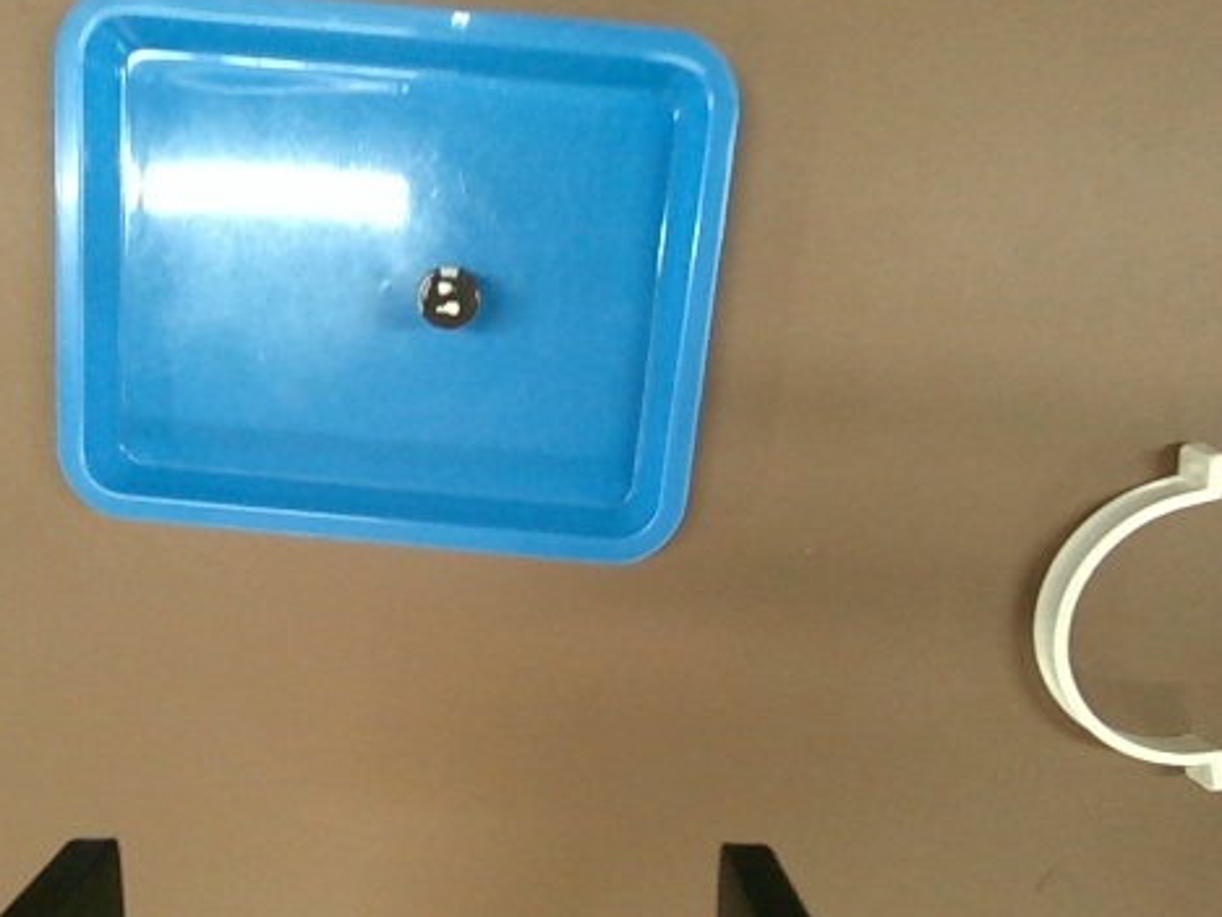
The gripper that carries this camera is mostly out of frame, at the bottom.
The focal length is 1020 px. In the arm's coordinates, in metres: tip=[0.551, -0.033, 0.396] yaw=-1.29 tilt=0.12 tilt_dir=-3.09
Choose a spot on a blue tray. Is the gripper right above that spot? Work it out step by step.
Blue tray: at (280, 165)
Going straight down, the gripper lands at: (484, 484)
Gap right in the image ≈ -0.102 m
Gap up in the image ≈ 0.169 m
Image right, in the arm's axes = (cos(yaw), sin(yaw)) = (cos(-1.29), sin(-1.29)) = (0.277, -0.961)
Image up, in the arm's axes = (-sin(yaw), cos(yaw)) = (0.961, 0.277)
Move = gap right * image right + gap up * image up = -0.102 * (0.277, -0.961) + 0.169 * (0.961, 0.277) = (0.134, 0.145) m
Target = tip + move = (0.551, -0.033) + (0.134, 0.145) = (0.685, 0.112) m
Length of the move = sqrt(0.134^2 + 0.145^2) = 0.197 m
Lined up (within 0.02 m)? 0.197 >= 0.02, so no
